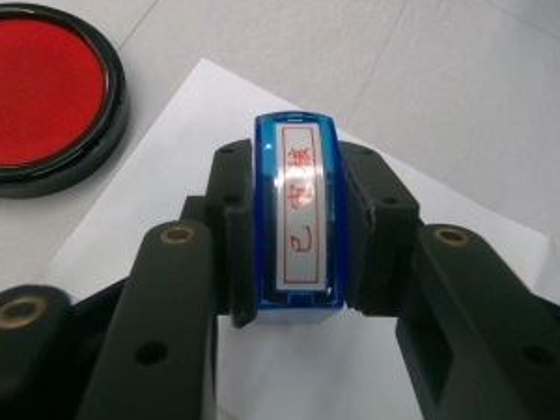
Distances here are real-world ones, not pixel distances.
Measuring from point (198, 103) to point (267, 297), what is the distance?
85 millimetres

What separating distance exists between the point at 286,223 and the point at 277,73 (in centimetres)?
8.7

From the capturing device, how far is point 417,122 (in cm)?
16.6

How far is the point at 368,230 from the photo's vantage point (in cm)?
8.5

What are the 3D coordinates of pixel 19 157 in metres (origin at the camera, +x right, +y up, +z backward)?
(-0.081, 0.016, -0.123)

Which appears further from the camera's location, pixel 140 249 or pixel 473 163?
pixel 473 163

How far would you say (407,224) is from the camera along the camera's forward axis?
0.084 m

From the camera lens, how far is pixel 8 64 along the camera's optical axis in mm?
132

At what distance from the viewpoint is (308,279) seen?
0.098 m

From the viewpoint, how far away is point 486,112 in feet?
0.572

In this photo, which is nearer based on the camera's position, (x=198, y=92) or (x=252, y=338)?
(x=252, y=338)

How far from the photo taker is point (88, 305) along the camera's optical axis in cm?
7.0

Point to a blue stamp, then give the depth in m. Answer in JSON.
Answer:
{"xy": [299, 215], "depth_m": 0.096}

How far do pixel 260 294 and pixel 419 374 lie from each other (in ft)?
0.129

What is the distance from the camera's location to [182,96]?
0.151 m

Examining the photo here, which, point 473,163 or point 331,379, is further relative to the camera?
point 473,163

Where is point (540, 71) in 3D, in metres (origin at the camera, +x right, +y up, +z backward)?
(0.118, 0.062, -0.187)

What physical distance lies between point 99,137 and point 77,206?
0.024 meters
